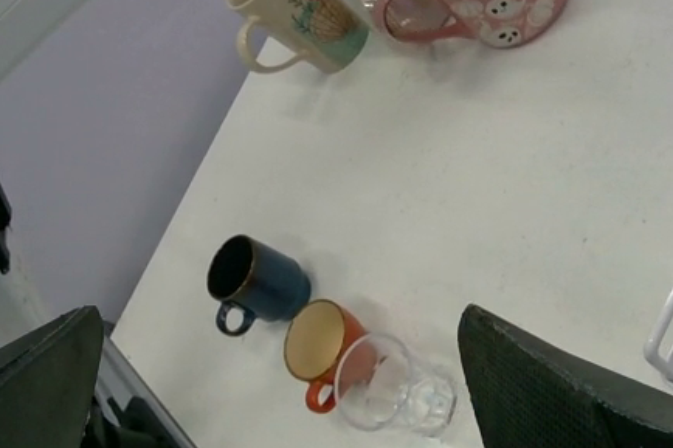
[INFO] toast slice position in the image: Not found
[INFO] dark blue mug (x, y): column 259, row 281
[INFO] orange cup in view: Yes
